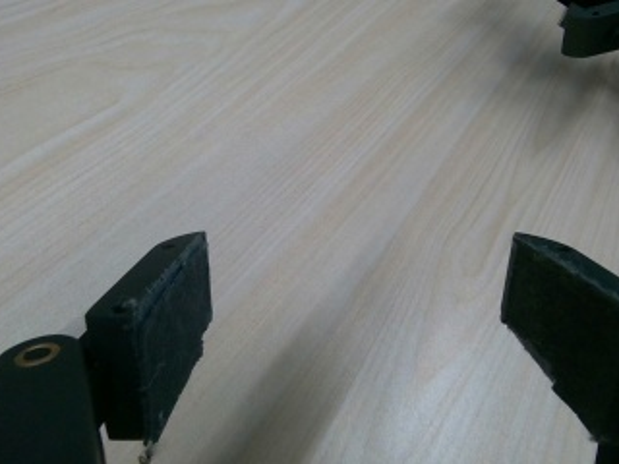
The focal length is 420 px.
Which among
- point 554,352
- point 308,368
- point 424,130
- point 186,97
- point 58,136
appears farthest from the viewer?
point 424,130

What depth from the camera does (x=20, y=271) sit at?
132mm

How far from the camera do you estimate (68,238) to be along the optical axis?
14.1cm

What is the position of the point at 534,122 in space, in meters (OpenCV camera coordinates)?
(0.135, -0.065, 0.246)

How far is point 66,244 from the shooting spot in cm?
14.0

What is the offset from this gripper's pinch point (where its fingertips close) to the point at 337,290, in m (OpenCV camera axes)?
(-0.002, 0.014, 0.043)

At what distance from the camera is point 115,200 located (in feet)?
0.502

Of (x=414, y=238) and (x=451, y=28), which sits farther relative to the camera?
(x=451, y=28)

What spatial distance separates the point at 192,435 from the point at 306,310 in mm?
53

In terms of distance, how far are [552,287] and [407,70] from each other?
19.1 centimetres

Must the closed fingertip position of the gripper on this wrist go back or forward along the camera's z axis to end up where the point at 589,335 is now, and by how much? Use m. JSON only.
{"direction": "back", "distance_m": 0.042}

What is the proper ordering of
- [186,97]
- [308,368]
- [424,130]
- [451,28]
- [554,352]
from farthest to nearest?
[451,28], [424,130], [186,97], [308,368], [554,352]

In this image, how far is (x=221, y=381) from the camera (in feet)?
0.428

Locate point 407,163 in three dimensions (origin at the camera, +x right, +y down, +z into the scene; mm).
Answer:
(47, -33, 200)

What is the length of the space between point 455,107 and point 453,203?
0.071 metres

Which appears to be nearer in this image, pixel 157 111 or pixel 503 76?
pixel 157 111

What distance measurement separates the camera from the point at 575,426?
0.152 m

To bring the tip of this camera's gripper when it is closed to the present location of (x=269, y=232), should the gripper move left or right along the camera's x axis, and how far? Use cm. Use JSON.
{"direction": "left", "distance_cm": 2.8}

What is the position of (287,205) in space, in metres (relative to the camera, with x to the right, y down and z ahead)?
(-0.009, -0.011, 0.170)

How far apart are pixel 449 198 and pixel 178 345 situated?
152mm

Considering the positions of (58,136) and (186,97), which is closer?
(58,136)

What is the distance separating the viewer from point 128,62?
0.189 meters

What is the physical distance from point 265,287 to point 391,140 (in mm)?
102

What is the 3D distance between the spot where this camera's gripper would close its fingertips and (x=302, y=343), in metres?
0.045

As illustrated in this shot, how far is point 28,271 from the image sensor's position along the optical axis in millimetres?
133

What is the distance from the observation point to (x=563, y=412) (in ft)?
0.506

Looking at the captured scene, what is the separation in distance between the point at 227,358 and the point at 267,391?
0.054ft
